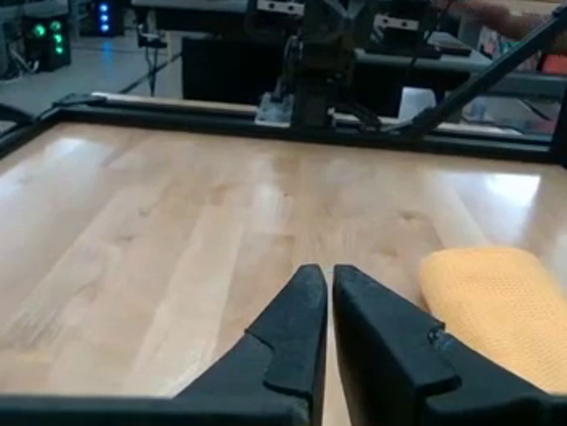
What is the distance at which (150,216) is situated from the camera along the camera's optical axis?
19.95 inches

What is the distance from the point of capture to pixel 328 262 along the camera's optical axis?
1.486 ft

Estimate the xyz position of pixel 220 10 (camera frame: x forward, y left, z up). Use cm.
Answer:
(112.1, 13.6, 43.9)

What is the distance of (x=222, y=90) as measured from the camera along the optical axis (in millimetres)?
1524

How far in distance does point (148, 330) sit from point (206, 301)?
1.99 inches

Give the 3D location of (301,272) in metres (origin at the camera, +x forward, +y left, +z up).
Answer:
(0.099, -0.003, -0.011)

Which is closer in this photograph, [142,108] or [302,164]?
[302,164]

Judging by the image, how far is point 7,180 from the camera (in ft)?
1.815

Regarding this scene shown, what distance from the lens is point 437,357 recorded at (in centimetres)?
6.7

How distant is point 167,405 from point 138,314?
349 mm

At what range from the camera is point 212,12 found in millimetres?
1128

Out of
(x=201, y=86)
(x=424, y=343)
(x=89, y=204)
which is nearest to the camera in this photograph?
(x=424, y=343)

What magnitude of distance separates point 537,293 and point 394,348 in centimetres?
33.0

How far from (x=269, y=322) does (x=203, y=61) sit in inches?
60.21

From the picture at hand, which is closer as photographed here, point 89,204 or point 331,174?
point 89,204

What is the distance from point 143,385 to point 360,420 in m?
0.243

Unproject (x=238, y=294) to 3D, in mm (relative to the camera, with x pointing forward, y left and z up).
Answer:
(399, 34, -63)

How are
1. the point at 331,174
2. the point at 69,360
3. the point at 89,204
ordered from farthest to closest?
1. the point at 331,174
2. the point at 89,204
3. the point at 69,360

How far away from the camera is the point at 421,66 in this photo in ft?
3.713

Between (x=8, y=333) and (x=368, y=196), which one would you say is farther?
(x=368, y=196)

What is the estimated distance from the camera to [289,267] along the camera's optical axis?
1.444ft

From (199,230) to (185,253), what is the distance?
0.043 m

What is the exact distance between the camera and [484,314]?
0.337 meters
